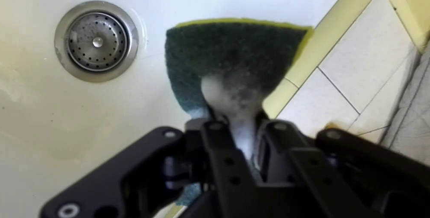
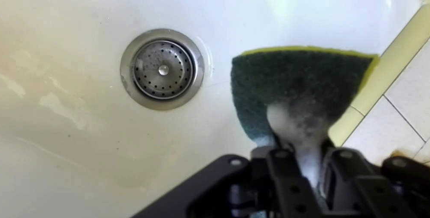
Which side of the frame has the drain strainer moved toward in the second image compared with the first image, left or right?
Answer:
Right
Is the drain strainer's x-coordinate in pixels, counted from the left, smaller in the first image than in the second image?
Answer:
Yes
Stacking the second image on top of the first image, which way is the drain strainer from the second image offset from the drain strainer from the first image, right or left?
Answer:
Right
